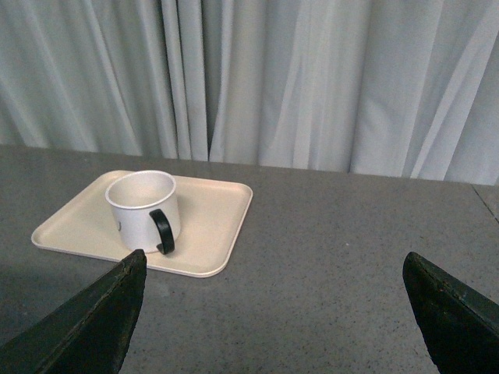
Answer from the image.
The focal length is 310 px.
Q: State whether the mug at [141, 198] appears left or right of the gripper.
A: left
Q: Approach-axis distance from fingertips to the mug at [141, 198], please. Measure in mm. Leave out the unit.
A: 314
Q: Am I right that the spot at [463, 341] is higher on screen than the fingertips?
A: no
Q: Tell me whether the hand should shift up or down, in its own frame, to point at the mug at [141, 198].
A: down
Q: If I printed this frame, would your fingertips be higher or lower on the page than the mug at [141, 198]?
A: lower
